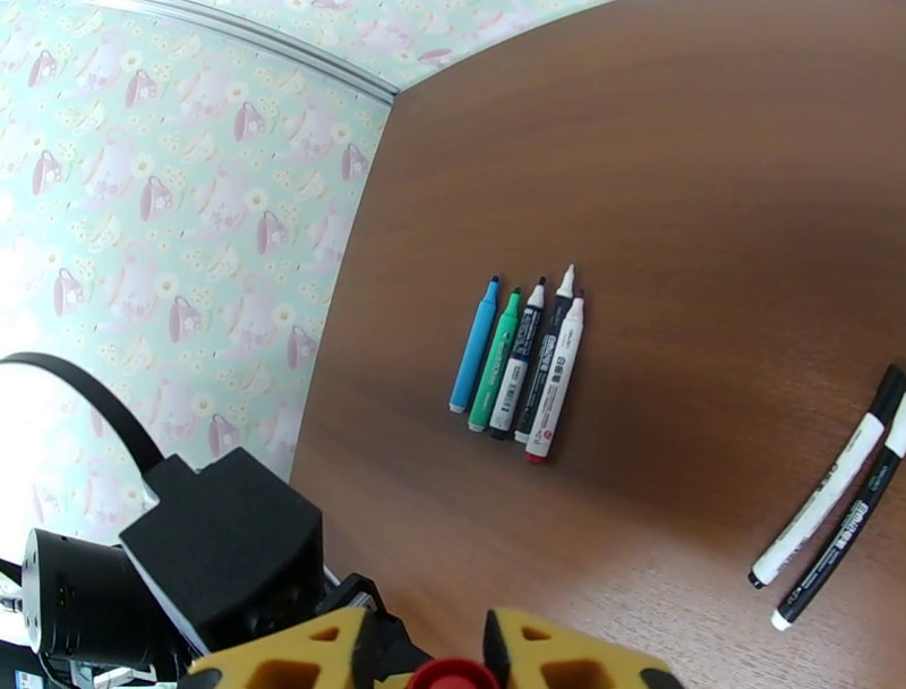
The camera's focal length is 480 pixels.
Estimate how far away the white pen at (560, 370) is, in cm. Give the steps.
Actual size ~ 12.7 cm
Edge pixels: (533, 462), (583, 294)
Size in the image = sqrt((583 - 533)**2 + (462 - 294)**2) = 175 px
Distance = focal length * actual size / size in the image = 480 * 12.7 / 175 = 34.8 cm
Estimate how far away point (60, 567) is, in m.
0.128
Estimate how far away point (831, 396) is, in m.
0.191
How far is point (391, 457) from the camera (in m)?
0.494
